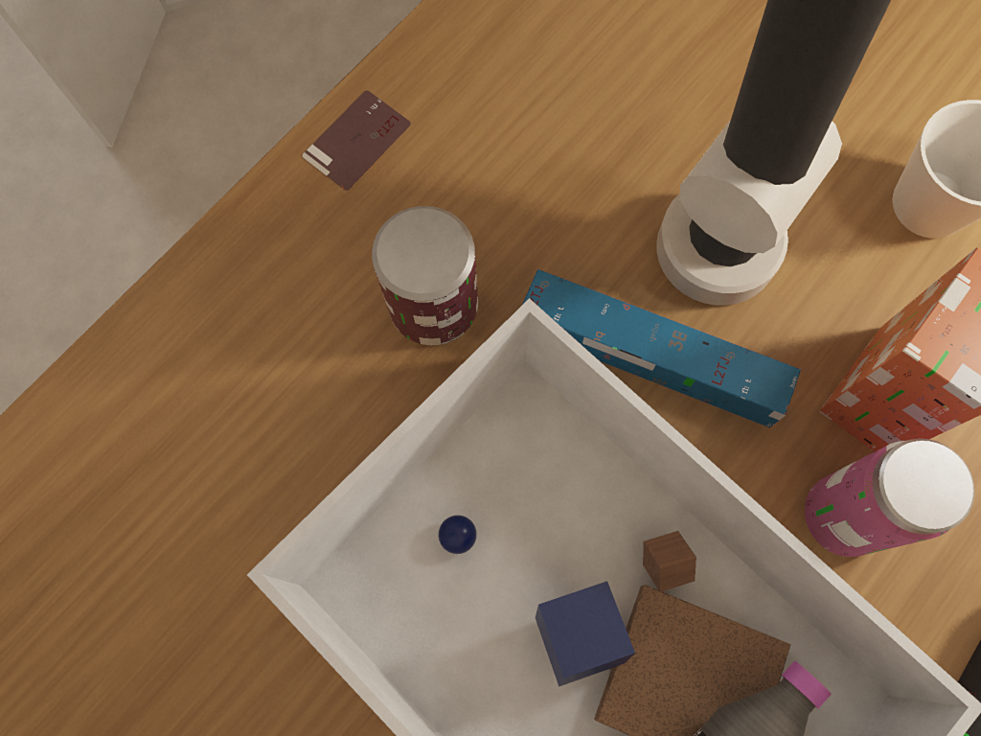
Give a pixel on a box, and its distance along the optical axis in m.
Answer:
(668,351), 0.704 m

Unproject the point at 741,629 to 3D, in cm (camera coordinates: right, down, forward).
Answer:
(18.1, 18.8, 66.3)

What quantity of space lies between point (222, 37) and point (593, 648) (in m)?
1.394

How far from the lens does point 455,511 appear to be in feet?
2.332

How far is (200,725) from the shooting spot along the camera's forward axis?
67.1cm

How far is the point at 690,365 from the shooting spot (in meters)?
0.700

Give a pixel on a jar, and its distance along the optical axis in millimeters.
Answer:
(890, 498), 567 millimeters

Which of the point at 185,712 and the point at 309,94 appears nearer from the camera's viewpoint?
the point at 185,712

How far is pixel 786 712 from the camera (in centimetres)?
59.6

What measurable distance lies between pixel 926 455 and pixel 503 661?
32.6 centimetres

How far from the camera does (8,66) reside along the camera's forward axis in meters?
1.624

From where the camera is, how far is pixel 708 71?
0.824 m

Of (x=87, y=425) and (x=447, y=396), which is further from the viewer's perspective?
(x=87, y=425)

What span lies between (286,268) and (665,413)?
0.335 meters

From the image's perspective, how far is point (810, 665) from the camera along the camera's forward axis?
0.676 m

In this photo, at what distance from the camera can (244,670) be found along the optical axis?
68.2 centimetres

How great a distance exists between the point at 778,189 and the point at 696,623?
310mm

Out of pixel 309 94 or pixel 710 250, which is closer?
pixel 710 250

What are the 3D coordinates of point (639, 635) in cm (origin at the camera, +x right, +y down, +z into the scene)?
(10.7, 19.3, 66.2)
